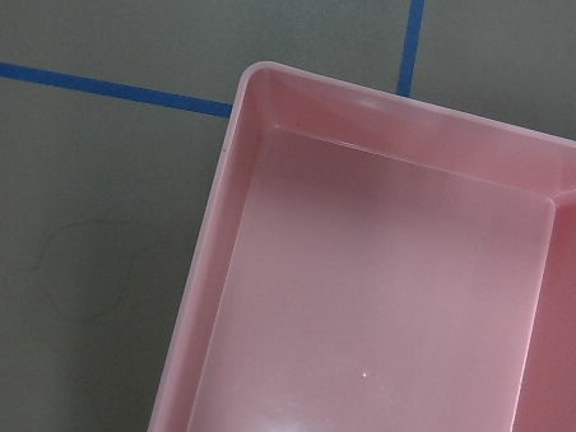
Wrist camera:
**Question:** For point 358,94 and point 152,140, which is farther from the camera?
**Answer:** point 152,140

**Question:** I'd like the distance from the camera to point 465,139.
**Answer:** 14.1 inches

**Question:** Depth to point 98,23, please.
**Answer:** 17.0 inches

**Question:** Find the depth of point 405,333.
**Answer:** 16.3 inches

